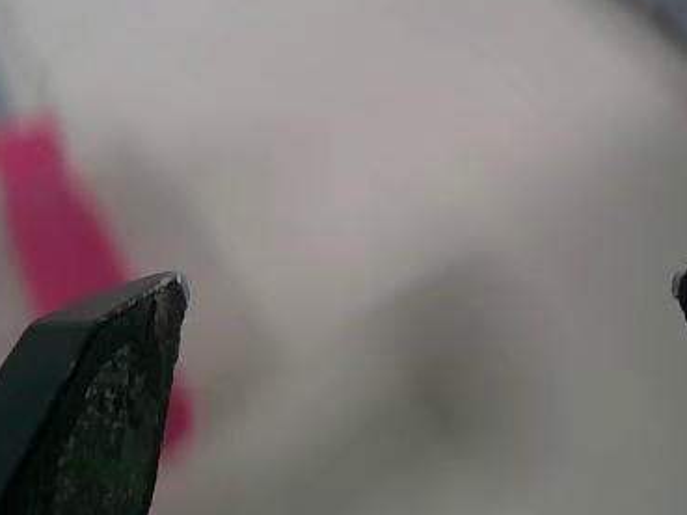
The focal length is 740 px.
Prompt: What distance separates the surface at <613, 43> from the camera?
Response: 9 inches

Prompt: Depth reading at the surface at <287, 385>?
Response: 6 inches

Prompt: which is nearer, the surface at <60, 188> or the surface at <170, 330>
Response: The surface at <170, 330>

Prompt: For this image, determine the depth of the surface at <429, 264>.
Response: 7 inches

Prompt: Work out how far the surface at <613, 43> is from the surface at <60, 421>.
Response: 9 inches

